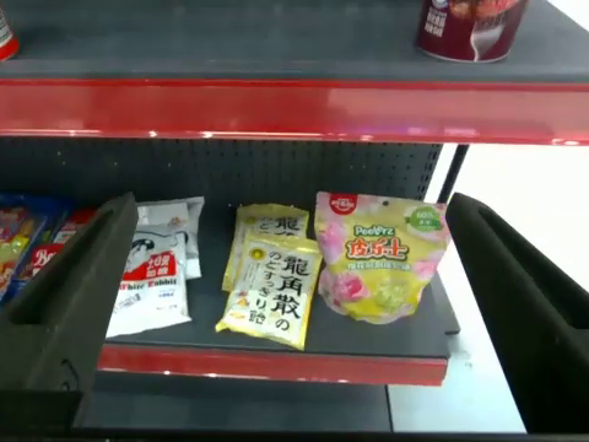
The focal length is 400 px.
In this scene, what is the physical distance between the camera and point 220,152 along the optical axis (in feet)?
2.294

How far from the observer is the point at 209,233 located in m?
0.739

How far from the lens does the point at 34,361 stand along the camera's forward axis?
6.5 cm

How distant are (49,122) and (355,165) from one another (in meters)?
0.531

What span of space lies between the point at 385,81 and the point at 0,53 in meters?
0.277

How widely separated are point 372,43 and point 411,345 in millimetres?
452

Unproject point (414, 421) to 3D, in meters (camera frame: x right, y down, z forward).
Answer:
(0.295, 0.499, 1.028)

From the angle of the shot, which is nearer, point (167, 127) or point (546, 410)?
point (546, 410)

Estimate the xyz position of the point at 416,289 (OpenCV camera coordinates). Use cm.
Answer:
(17.3, 9.8, 59.5)

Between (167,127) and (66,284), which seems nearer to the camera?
(66,284)

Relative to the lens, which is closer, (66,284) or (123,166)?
(66,284)

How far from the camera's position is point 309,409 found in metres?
0.965

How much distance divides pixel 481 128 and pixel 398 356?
1.332 feet

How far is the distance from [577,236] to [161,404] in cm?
147.0

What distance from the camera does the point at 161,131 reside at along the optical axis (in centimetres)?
28.1

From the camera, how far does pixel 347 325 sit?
62.4cm

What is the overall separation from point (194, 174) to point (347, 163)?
278 millimetres

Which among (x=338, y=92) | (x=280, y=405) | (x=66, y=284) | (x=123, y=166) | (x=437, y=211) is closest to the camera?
(x=66, y=284)

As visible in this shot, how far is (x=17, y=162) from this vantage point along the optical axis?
27.70 inches

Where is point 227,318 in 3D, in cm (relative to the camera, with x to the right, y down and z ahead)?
(-10.0, 14.6, 59.5)

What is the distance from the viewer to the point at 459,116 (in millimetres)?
289

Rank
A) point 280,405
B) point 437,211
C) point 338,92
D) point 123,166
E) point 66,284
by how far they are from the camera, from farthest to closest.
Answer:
point 280,405 > point 123,166 > point 437,211 > point 338,92 > point 66,284

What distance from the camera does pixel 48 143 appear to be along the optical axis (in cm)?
67.6
